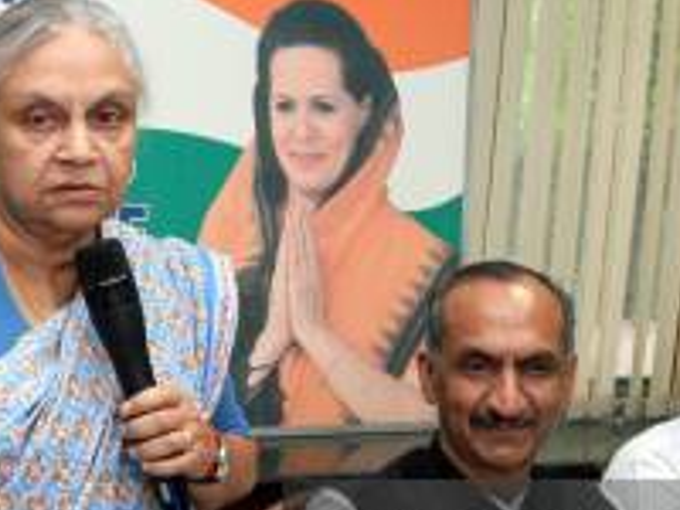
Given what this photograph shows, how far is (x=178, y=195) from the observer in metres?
2.97

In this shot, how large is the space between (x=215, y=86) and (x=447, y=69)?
2.08 feet

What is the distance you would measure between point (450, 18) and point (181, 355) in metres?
2.07

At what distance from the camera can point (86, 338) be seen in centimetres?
142

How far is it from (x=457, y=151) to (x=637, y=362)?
0.85 m

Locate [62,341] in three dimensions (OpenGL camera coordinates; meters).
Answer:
(-0.28, -0.09, -1.40)

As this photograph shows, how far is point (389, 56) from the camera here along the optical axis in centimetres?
331

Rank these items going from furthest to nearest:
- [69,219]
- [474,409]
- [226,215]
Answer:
[226,215], [474,409], [69,219]

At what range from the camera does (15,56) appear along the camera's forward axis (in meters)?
1.34

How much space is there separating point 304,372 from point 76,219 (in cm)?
185

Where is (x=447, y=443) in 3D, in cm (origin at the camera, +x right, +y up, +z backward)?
(14, -24, -184)

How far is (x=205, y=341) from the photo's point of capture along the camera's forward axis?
1522mm

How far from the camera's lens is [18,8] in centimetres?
136

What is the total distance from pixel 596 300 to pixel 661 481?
62.5 inches

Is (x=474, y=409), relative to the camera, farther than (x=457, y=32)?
No

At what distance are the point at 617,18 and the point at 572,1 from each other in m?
0.16

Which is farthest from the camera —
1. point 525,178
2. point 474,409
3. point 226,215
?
point 525,178

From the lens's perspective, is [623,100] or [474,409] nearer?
[474,409]

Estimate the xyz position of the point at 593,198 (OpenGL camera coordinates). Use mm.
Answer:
(624, 134, -3730)

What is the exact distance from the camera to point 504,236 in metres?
3.56

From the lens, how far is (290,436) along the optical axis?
124 inches

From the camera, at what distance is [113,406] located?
4.64ft
